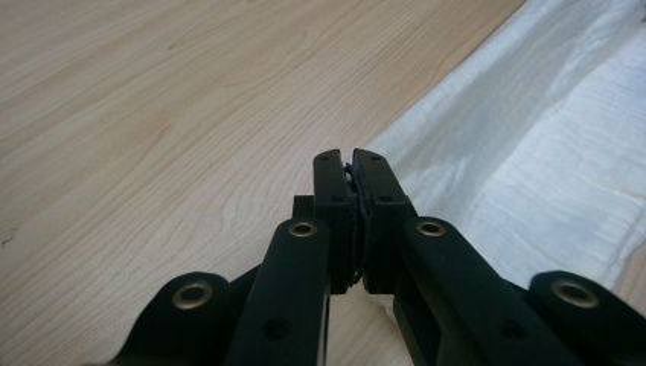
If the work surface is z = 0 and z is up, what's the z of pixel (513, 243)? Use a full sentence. Pixel (513, 243) is 0.0 cm above the work surface.
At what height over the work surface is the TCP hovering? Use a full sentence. The fingertips are 6.5 cm off the work surface.
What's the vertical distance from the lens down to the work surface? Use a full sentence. The lens's height over the work surface is 16.4 cm.
